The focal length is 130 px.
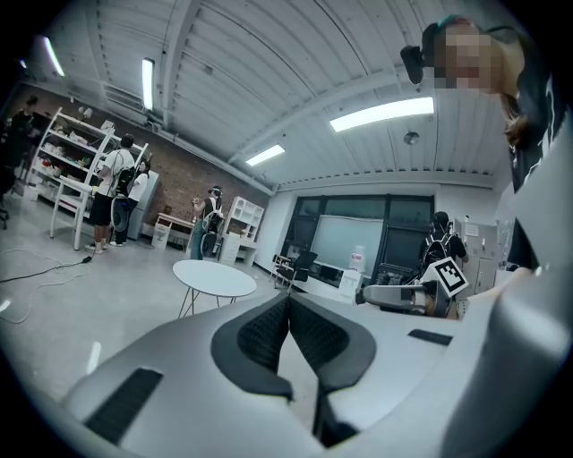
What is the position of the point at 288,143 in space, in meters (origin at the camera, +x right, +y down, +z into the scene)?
(0.022, -1.768, 2.535)

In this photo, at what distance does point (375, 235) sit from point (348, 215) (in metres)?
0.860

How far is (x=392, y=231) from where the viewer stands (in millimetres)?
2380

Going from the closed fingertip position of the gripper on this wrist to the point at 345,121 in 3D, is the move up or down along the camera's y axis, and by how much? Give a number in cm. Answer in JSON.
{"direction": "up", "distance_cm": 138.3}

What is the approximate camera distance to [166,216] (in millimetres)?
2506

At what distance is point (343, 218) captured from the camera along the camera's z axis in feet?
10.622

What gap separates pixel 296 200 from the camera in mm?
4438

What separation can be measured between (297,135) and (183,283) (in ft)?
8.963

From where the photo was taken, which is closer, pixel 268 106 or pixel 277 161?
pixel 268 106

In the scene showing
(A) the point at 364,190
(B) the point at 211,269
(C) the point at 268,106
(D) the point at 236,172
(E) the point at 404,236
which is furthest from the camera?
(D) the point at 236,172

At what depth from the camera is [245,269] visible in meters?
3.542

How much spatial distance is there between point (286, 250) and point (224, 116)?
149.27 inches

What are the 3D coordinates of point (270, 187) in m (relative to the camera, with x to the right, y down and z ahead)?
(-0.624, -1.540, 4.882)

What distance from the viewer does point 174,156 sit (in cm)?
270.3

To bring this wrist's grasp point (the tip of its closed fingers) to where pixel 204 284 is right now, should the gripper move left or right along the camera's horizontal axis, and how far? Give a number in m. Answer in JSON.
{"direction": "left", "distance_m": 0.428}

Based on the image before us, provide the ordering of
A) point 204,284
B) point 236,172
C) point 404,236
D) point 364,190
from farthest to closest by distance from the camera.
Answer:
point 236,172 > point 364,190 > point 404,236 > point 204,284

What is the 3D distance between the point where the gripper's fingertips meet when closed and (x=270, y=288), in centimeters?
288.6

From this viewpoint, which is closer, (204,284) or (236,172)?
(204,284)

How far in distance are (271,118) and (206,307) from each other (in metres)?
3.018

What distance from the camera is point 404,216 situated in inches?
91.24

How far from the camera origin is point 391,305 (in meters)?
0.156

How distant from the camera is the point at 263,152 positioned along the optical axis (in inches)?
97.81

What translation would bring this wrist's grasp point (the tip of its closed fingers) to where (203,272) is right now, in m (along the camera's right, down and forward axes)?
(-0.533, 0.220, 0.640)

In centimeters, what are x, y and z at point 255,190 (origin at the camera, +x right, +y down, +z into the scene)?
(-112.5, -133.3, 460.0)

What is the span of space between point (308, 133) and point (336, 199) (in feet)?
6.437

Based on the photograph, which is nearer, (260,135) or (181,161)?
(260,135)

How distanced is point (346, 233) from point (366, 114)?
244.9 centimetres
